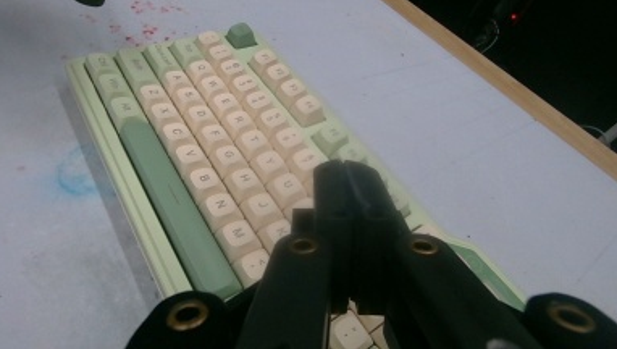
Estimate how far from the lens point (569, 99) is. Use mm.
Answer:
1450mm.
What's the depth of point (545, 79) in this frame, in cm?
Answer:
153.5cm.
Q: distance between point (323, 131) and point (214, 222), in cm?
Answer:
8.9cm.
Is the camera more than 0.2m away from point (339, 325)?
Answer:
No.
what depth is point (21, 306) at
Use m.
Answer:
0.157m.
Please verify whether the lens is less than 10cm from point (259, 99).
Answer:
No.
